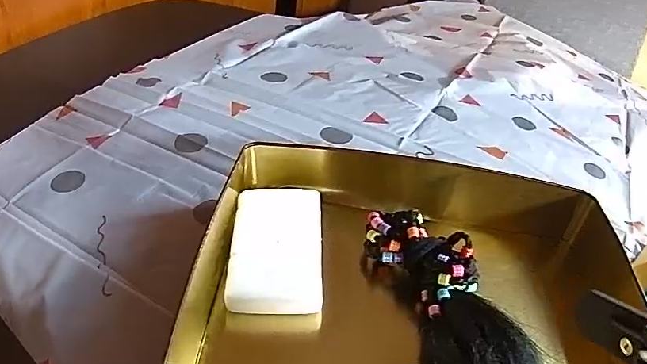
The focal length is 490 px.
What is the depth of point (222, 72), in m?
0.539
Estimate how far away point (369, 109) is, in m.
0.492
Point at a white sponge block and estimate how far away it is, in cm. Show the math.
Position in the image: (275, 261)
Edge pixels: (230, 251), (321, 251)
Span in pixels = 321 − 230 = 91 px
Real span ≈ 5.7 cm
Distance = focal length × real span ÷ span in pixels = 490 × 5.7 ÷ 91 = 30.7 cm
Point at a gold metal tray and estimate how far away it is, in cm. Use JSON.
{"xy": [612, 242], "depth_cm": 29.5}
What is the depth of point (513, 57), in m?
0.633
